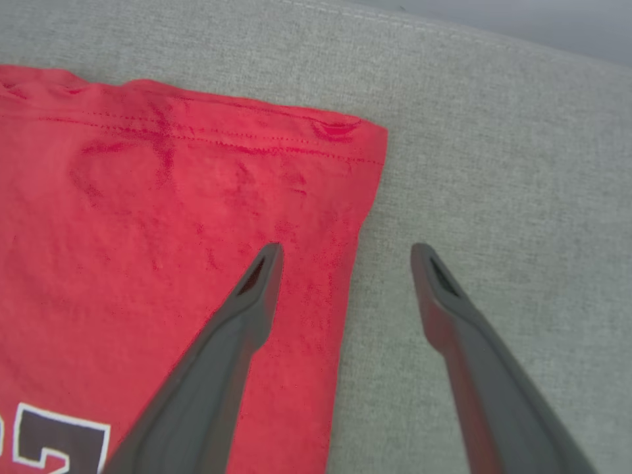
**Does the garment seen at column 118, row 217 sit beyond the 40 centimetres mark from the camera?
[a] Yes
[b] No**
[b]

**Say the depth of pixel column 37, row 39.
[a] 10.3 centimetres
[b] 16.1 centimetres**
[b]

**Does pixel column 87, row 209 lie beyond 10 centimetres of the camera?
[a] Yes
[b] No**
[a]

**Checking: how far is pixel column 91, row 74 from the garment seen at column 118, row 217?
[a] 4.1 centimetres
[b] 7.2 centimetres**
[b]

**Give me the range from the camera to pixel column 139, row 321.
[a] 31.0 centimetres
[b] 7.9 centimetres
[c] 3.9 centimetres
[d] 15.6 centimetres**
[d]

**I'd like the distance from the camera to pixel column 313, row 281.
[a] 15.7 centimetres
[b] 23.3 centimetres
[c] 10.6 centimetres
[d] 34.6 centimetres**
[a]

